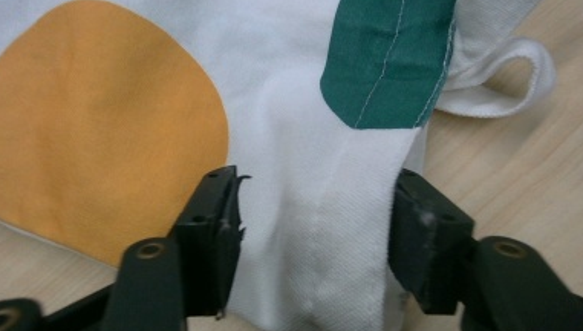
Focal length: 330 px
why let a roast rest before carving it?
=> Resting lets the juices settle so less runs out when you cut the meat.
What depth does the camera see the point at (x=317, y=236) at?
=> Approximately 8.5 cm.
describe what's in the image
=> A robot gripper is over a white cloth item with orange and green patterns, lying on a light wood-look surface.
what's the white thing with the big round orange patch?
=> It's a fabric item, such as a kitchen cloth, with a loop at one edge.
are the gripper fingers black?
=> Yes, they're black.
